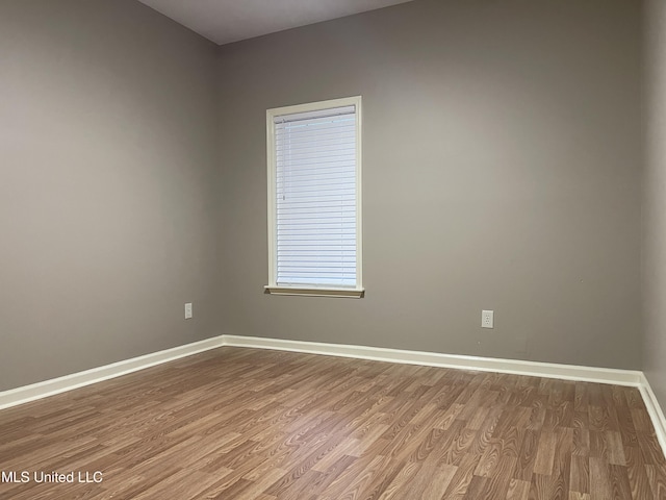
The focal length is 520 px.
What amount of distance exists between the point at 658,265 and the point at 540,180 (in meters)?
1.11

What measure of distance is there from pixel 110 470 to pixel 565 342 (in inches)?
112

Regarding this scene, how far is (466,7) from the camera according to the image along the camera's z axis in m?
3.72

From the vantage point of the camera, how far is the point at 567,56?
344 centimetres

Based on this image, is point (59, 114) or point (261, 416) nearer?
point (261, 416)

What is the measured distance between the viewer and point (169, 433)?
98.0 inches

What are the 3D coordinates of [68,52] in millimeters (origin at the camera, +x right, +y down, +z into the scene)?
(-1691, -1259, 3301)

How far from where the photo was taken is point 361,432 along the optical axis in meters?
2.49

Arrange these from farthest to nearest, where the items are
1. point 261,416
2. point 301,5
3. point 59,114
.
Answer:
point 301,5
point 59,114
point 261,416

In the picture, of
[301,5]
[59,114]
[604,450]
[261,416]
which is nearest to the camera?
[604,450]

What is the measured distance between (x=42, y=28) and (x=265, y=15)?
1626 mm

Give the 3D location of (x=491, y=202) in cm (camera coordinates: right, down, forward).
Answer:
(112, -34, 366)

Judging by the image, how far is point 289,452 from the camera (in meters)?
2.26

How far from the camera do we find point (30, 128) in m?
3.07

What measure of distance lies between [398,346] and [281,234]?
139cm

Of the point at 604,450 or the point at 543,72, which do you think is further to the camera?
the point at 543,72

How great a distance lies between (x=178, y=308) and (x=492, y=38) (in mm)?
3148

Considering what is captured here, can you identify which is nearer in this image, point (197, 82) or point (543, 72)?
point (543, 72)

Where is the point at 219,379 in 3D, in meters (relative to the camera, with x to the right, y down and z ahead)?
(-0.77, 0.88, 3.50)

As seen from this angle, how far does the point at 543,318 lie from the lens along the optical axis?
11.6 feet

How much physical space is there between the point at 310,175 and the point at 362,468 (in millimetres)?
2724

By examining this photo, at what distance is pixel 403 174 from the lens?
13.0 ft

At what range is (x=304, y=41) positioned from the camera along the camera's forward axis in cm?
431
